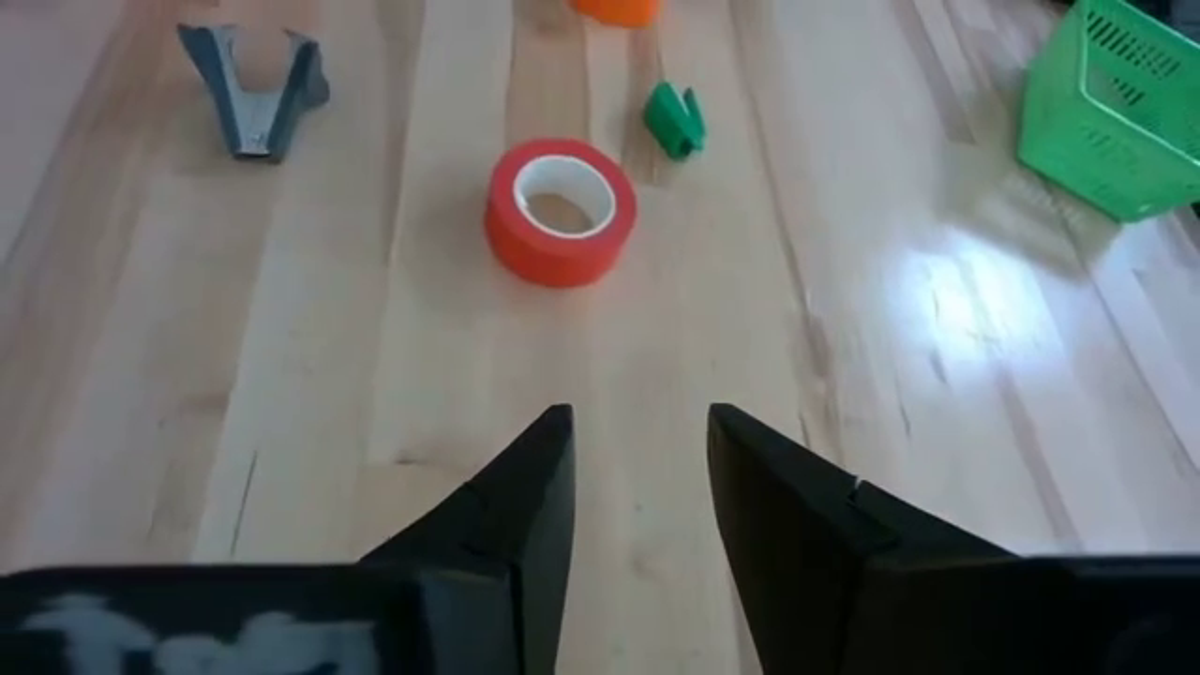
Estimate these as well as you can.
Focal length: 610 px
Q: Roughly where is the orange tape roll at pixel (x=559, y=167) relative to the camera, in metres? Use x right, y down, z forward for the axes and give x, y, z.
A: (-0.016, -0.071, 0.262)
